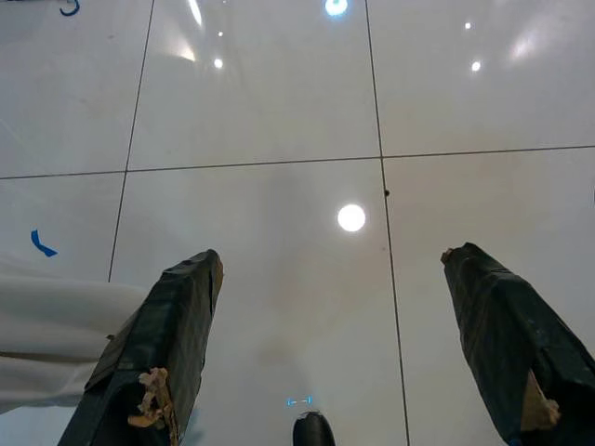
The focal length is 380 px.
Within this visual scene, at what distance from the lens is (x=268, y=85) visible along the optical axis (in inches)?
36.04

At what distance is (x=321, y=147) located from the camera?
85.6 centimetres

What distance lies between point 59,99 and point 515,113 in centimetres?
113.5

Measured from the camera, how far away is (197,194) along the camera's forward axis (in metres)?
0.846

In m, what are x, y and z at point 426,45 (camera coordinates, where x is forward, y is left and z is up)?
(0.913, -0.315, 0.420)

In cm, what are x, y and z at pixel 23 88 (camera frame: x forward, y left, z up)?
(100.1, 73.6, 34.6)

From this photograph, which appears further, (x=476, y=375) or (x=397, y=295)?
(x=397, y=295)

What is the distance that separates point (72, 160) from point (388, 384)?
88.7 centimetres

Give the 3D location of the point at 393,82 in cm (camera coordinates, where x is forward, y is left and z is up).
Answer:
(89.0, -22.9, 32.2)

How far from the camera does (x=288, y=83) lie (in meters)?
0.913

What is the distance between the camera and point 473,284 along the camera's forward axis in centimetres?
9.0

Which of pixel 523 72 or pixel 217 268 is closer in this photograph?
pixel 217 268

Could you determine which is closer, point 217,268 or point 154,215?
point 217,268

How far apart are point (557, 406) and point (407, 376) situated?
0.689m

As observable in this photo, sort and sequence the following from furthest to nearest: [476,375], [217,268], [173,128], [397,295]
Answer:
1. [173,128]
2. [397,295]
3. [217,268]
4. [476,375]

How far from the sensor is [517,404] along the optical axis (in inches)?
2.77

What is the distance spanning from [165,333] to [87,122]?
1.045 metres

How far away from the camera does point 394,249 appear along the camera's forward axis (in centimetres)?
76.6

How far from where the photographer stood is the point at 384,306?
2.396 ft

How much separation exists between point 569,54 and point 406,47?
37.7 cm

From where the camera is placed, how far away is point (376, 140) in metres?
0.849

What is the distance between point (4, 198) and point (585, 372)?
1145mm

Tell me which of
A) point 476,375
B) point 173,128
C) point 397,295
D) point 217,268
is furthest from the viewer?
point 173,128
